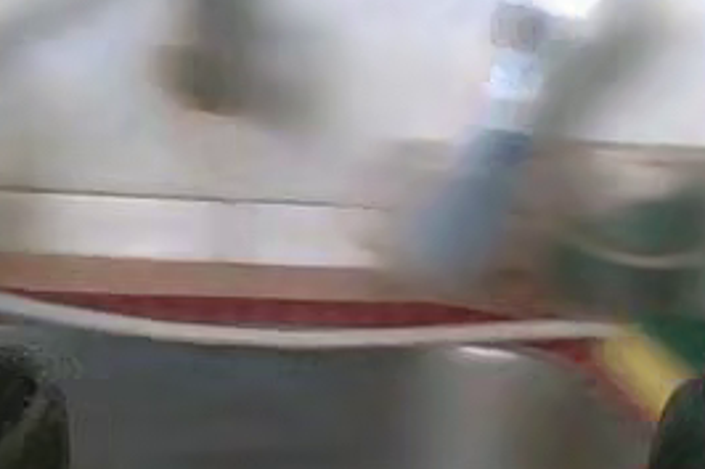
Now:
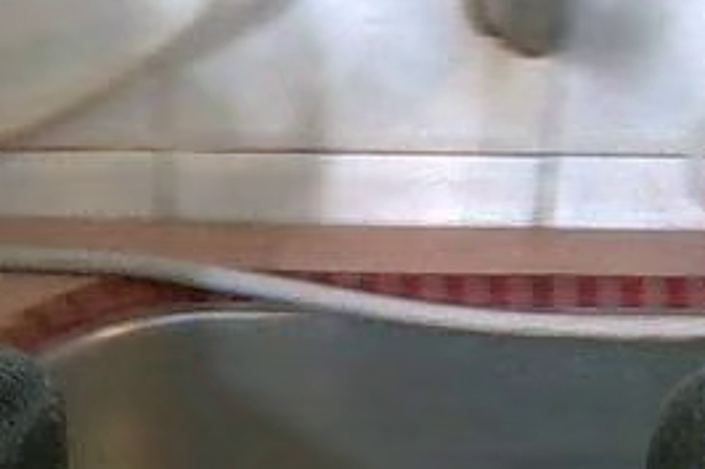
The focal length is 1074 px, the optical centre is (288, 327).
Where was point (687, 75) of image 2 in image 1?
[345, 140]
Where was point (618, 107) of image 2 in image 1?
[290, 163]
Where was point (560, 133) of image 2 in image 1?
[243, 183]
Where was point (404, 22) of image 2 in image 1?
[110, 81]
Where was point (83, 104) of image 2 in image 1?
out of view
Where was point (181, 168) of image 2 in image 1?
out of view
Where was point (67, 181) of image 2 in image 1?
out of view
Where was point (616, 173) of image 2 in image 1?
[289, 219]
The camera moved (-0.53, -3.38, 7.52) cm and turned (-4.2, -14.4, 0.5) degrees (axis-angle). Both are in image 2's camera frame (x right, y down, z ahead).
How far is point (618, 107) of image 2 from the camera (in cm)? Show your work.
Match in image 1: (290, 163)
Lens distortion: small
With the camera's turn undone = (290, 163) rotated by (4.2, 14.4, -0.5) degrees = (566, 73)
Disparity in x = 566 - 618 = -52 px
Pixels from centre = 566 - 288 = 278 px
Depth = (focal length * move right - pixels from centre * move ahead) / disparity = (1074 * (-0.53) - 278 * 7.52) / (-52) = (-569.22 - 2090.56) / (-52) = -2659.78 / (-52) = 51.1 cm
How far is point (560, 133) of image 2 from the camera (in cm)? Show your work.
Match in image 1: (243, 183)
Lens distortion: small
With the camera's turn undone = (243, 183) rotated by (4.2, 14.4, -0.5) degrees = (516, 97)
Disparity in x = 516 - 560 = -44 px
Pixels from centre = 516 - 288 = 228 px
Depth = (focal length * move right - pixels from centre * move ahead) / disparity = (1074 * (-0.53) - 228 * 7.52) / (-44) = (-569.22 - 1714.56) / (-44) = -2283.78 / (-44) = 51.9 cm
